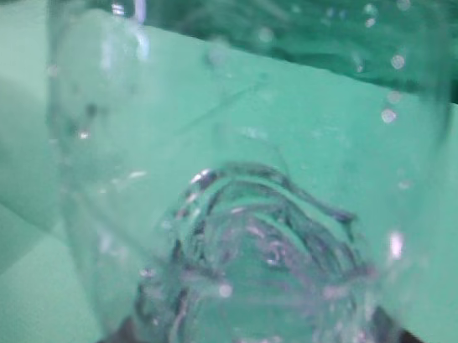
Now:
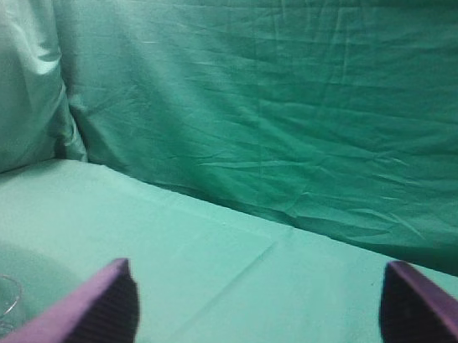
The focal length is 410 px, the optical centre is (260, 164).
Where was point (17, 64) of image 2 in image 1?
out of view
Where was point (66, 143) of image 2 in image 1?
out of view
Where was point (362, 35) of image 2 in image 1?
out of view
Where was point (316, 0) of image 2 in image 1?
out of view
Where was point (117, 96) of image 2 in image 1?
out of view
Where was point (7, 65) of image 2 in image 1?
out of view
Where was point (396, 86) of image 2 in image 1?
out of view
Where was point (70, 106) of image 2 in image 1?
out of view
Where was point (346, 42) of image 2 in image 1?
out of view
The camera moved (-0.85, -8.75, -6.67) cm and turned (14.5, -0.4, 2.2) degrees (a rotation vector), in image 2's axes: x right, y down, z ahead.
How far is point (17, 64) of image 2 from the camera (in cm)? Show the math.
Match in image 1: out of view, so can't triangulate
Depth by eye ≈ 72.9 cm
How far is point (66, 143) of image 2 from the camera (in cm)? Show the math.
Match in image 1: out of view, so can't triangulate
Depth by eye ≈ 86.3 cm
